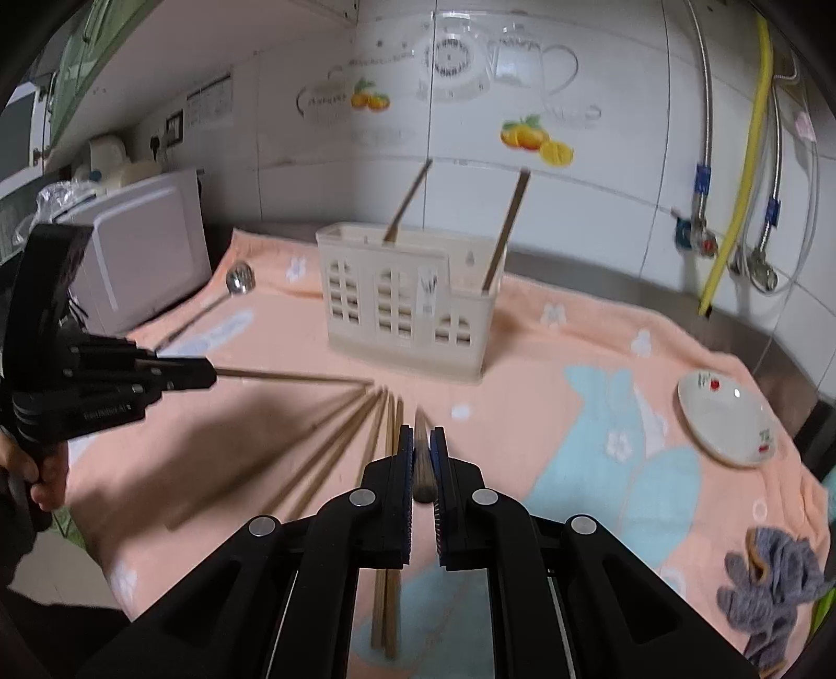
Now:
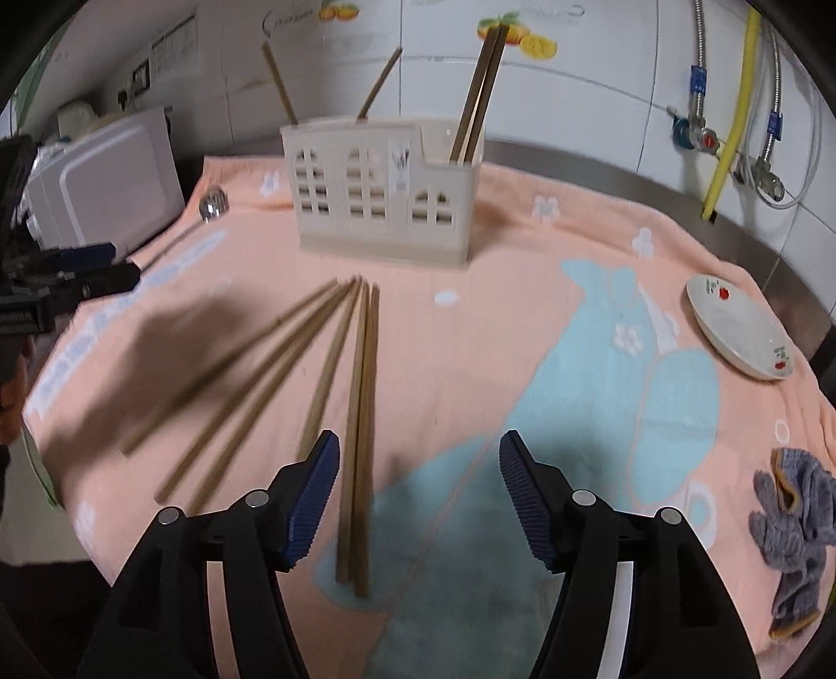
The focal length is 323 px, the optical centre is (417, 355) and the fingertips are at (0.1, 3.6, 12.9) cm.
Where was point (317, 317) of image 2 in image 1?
[349, 426]
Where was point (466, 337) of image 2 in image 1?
[479, 451]
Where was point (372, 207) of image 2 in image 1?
[399, 324]
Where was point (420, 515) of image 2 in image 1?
[438, 599]
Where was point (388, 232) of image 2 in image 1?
[412, 347]
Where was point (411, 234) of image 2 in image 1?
[433, 351]
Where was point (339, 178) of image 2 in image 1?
[371, 293]
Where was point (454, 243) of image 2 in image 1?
[471, 360]
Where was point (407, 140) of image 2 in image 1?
[435, 268]
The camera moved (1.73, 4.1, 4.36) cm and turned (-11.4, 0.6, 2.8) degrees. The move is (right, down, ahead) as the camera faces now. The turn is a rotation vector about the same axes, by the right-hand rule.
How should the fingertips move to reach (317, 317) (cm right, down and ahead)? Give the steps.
Match in image 1: (349, 426)
Lens distortion: too large to triangulate
Depth by eye ≈ 25.5 cm
Right of the camera ≈ -8.2 cm
Down from the camera ≈ -3.1 cm
From the fingertips = (right, down, depth) − fingertips = (-8.2, -3.1, 25.5) − (0.1, 3.6, 12.9) = (-8.3, -6.7, 12.6) cm
Is that point where the fingertips would close? no
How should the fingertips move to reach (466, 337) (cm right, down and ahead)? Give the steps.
Match in image 1: (479, 451)
Lens distortion: too large to triangulate
Depth by eye ≈ 24.3 cm
Right of the camera = (x − centre x) × depth / focal length = (466 − 417) × 24.3 / 323 = 3.7 cm
Down from the camera = (y − centre y) × depth / focal length = (337 − 355) × 24.3 / 323 = -1.4 cm
From the fingertips = (right, down, depth) − fingertips = (3.7, -1.4, 24.3) − (0.1, 3.6, 12.9) = (3.6, -5.0, 11.4) cm
Is that point where the fingertips would close? no
